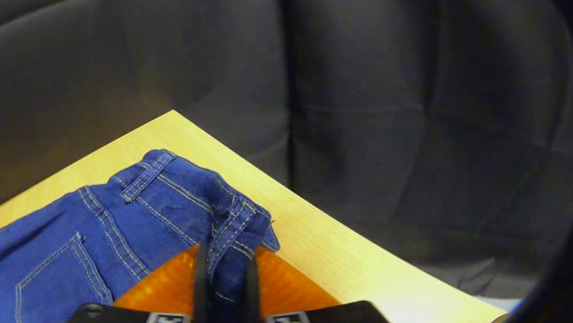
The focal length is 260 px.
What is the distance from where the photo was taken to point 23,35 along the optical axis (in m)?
0.109

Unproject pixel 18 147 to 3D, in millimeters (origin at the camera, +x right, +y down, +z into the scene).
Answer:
(-309, -9, 164)

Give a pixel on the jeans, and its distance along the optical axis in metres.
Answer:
[86, 250], 0.123 metres

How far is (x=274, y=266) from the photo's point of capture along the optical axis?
0.391 feet

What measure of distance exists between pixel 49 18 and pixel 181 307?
0.307 meters

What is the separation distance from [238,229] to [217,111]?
0.298 metres

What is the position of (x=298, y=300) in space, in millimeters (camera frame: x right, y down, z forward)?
(9, 64, 88)

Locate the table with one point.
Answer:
(343, 259)

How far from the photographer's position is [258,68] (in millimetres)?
407

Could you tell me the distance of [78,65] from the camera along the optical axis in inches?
7.24

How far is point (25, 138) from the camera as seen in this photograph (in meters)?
0.167

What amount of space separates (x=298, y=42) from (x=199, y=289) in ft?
1.429

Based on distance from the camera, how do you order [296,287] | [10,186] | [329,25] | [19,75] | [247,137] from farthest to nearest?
[247,137], [329,25], [10,186], [19,75], [296,287]

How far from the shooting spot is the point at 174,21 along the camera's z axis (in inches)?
9.75

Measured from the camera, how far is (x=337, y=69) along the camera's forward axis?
403mm

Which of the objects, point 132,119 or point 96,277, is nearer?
point 96,277

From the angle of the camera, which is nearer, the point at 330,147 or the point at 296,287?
the point at 296,287

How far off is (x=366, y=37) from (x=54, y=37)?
1.433 feet

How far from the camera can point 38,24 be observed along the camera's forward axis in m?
0.116
